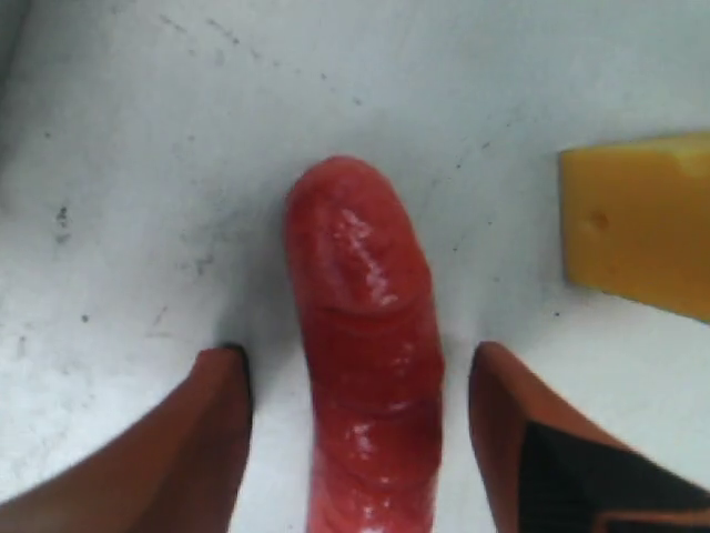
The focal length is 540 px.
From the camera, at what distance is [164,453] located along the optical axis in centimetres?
7.6

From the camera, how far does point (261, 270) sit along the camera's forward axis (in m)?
0.118

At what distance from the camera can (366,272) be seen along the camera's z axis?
98 mm

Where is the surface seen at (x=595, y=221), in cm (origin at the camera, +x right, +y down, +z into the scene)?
(5.1, -0.4, 11.7)

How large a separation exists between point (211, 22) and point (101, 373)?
7.6 cm

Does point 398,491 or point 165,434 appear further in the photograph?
point 398,491

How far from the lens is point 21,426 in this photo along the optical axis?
4.61 inches

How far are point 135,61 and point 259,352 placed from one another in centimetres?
6.5

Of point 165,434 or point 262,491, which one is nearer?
point 165,434

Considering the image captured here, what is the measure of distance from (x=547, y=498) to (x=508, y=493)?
0.020m

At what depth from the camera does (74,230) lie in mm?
110

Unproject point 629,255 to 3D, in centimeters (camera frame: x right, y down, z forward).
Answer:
(5.5, 0.3, 10.9)

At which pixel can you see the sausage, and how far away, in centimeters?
[366, 368], 10.1 centimeters

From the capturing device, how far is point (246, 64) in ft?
0.358

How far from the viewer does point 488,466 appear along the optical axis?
0.105 metres

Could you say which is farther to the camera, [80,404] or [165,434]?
[80,404]

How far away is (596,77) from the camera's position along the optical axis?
0.399 feet
